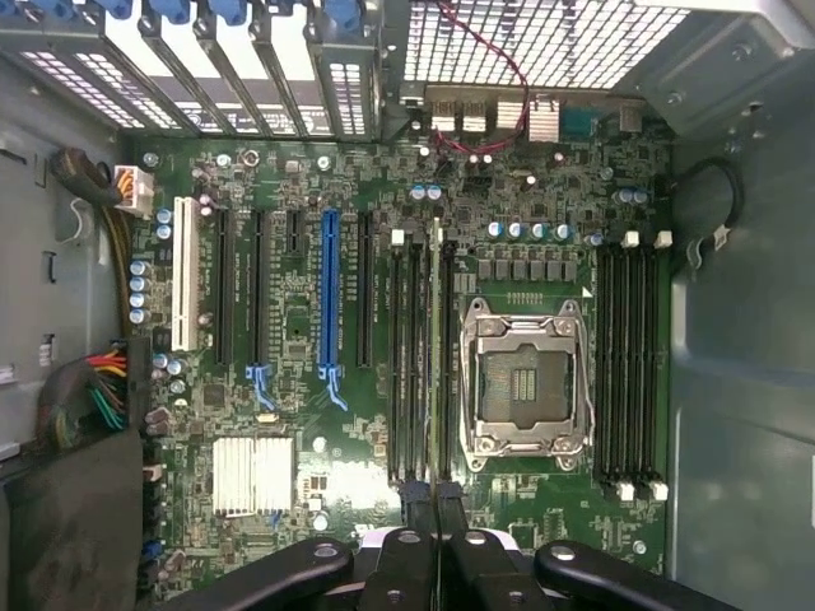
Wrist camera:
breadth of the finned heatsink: 4 cm
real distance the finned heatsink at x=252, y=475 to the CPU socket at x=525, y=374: 17 cm
